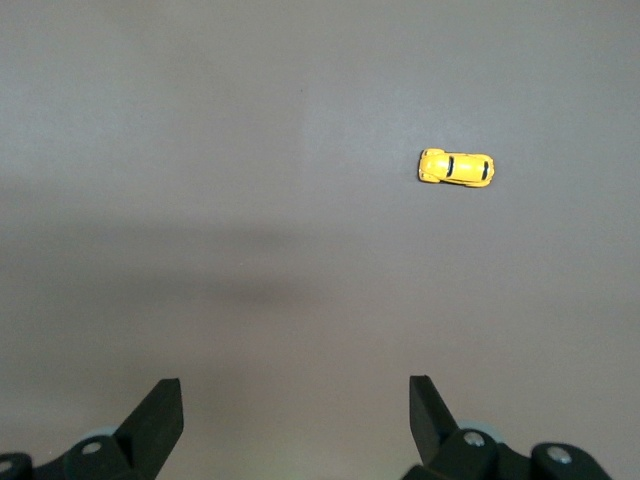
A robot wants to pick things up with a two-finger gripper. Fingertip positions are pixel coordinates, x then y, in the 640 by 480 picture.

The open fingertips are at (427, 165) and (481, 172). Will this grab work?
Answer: No

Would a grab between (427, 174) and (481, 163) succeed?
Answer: No

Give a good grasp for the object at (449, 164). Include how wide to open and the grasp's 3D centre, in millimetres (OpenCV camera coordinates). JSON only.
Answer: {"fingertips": [[450, 189], [457, 146]], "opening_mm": 60, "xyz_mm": [187, -105, 551]}

